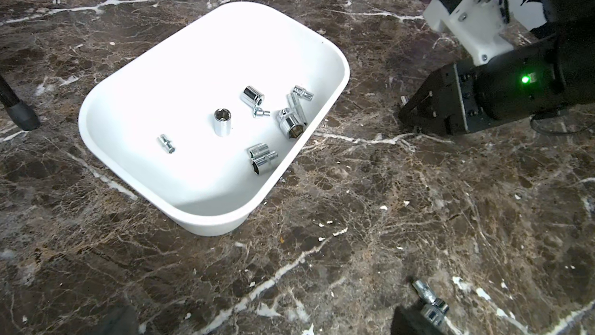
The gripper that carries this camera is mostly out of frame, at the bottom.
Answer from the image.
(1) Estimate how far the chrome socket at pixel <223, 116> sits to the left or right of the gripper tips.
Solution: Left 4.8 centimeters.
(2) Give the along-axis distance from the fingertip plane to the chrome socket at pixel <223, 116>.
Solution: Around 21.7 centimeters.
